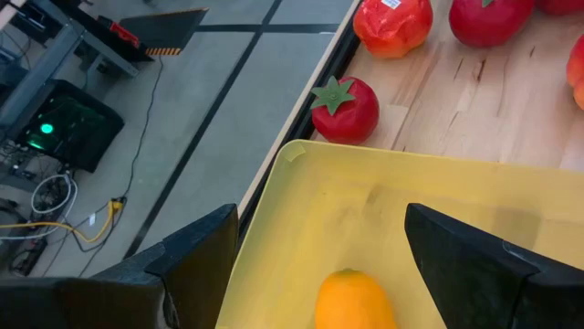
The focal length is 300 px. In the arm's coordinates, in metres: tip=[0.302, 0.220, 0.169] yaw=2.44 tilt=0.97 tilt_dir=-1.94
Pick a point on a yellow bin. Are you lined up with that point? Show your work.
Yellow bin: pixel (384, 197)
Where the gripper would land if it went straight down: (398, 289)
Offset right in the picture ≈ 0.001 m
Offset up in the picture ≈ 0.081 m
Picture right, in the arm's axes = (cos(yaw), sin(yaw)) = (cos(2.44), sin(2.44)) = (-0.764, 0.645)
Picture up, in the arm's axes = (-sin(yaw), cos(yaw)) = (-0.645, -0.764)
Move = offset right × picture right + offset up × picture up = 0.001 × (-0.764, 0.645) + 0.081 × (-0.645, -0.764) = (-0.053, -0.061) m
New position = tip + move = (0.302, 0.220) + (-0.053, -0.061) = (0.249, 0.159) m
Distance to move = √((-0.053)² + (-0.061)²) = 0.081 m
Lined up (within 0.02 m)? 0.081 ≥ 0.02, so no
